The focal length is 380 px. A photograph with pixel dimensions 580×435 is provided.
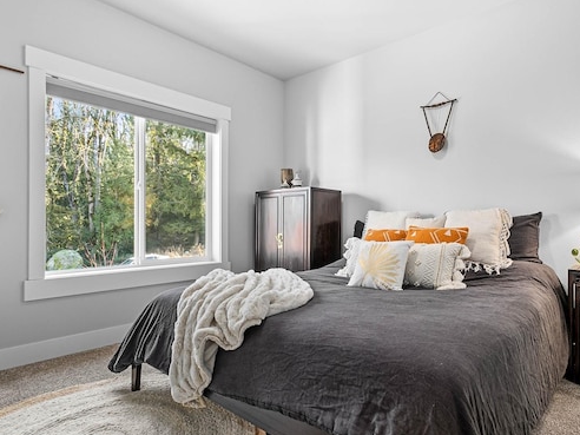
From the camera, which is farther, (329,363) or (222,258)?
(222,258)

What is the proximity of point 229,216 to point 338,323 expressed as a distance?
8.83 feet

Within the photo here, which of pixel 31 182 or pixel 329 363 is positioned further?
pixel 31 182

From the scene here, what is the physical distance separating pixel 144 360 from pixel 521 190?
2.73m

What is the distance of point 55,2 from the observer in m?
2.88

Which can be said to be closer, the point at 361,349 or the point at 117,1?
the point at 361,349

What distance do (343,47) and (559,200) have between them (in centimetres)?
234

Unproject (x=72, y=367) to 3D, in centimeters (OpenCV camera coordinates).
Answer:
(-143, 100, 259)

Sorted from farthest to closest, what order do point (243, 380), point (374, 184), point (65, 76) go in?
point (374, 184), point (65, 76), point (243, 380)

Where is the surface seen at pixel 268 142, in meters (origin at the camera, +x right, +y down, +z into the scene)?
(-0.23, -0.85, 4.31)

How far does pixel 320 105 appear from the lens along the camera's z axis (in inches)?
161

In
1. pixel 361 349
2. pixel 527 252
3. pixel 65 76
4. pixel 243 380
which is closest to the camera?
pixel 361 349

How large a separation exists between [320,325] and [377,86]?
289 centimetres

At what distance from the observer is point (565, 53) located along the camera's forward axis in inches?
99.9

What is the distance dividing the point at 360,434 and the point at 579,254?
2262 millimetres

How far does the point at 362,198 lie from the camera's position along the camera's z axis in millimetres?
3696

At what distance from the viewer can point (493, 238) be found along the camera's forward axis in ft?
7.77

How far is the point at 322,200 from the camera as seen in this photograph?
360 cm

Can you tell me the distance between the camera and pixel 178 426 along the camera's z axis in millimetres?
1744

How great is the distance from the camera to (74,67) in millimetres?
2927

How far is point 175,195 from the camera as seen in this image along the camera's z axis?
144 inches

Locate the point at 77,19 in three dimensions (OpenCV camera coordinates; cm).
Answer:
(-156, -146, 298)

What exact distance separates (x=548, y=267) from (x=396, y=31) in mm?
2327
